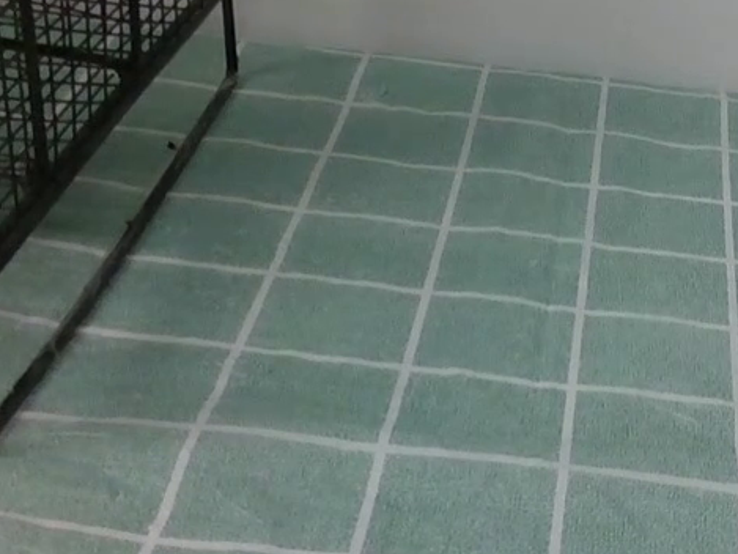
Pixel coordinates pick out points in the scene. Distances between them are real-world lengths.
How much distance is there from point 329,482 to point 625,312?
0.126 m

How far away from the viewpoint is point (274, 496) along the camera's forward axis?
394mm

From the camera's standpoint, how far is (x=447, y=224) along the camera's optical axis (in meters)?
0.507

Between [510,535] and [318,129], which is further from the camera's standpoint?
[318,129]

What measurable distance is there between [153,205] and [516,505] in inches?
7.36

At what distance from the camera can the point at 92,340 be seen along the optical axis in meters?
0.447

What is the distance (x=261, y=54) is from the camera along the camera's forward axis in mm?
610

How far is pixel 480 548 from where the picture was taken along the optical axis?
0.377 metres

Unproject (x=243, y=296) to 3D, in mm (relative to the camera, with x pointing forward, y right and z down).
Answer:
(469, -40, 7)

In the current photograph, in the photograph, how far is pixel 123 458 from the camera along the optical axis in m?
0.406

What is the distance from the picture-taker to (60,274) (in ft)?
1.563

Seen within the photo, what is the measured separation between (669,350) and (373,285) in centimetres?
10.0

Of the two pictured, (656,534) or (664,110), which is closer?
(656,534)

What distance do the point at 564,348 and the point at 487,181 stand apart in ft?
0.331

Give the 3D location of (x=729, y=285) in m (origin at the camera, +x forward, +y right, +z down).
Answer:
(0.479, 0.123, 0.003)

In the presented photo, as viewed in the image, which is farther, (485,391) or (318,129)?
(318,129)

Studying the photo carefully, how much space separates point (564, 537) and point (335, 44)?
0.974 feet

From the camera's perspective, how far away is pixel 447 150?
0.549 m

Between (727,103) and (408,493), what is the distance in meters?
0.271

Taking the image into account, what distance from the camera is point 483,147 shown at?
1.812 ft

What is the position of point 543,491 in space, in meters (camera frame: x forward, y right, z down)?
(0.395, 0.048, 0.060)
